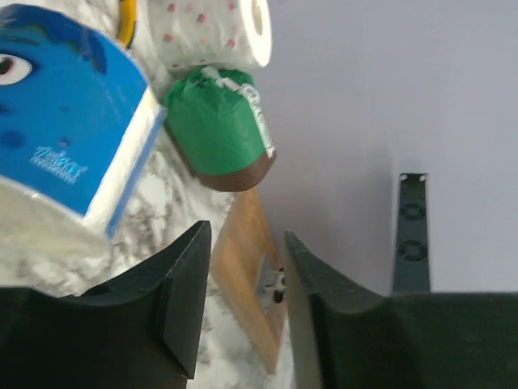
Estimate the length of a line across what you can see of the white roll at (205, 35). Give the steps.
Actual span ≈ 14.7 cm
Edge pixels: (153, 35), (271, 35)
Span in the image = 271 − 153 = 118 px
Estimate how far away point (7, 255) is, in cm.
21.8
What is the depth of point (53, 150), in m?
0.141
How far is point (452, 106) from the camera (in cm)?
48.0
